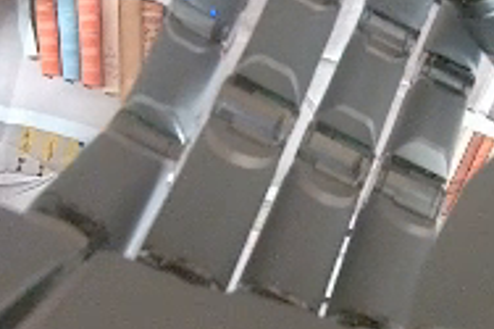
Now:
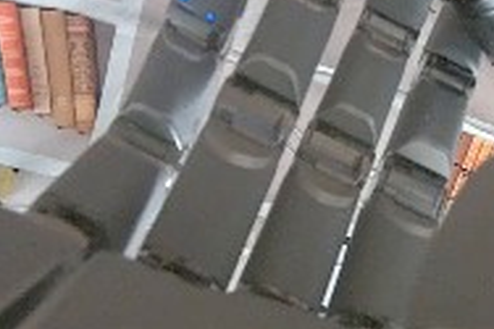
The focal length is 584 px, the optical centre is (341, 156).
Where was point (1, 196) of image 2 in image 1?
[65, 167]
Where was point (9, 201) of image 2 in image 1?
hidden
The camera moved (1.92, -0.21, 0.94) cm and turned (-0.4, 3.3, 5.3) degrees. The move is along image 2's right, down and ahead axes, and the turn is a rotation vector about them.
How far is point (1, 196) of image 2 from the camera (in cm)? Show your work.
In image 1: (65, 167)
Lens distortion: small
Corrected for the turn = (65, 167) rotated by (0.4, -3.3, -5.3) degrees = (25, 191)
Parallax in x = 25 - 1 = 24 px
Pixels from centre = 25 - 341 = -316 px
Depth = (focal length * move right - pixels from centre * move ahead) / parallax = (584 * 1.92 - (-316) * 0.94) / 24 = (1121.28 - (-297.04)) / 24 = 1418.32 / 24 = 59.1 cm
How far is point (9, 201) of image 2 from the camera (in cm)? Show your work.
In image 1: hidden, so can't triangulate
Depth ≈ 59.3 cm
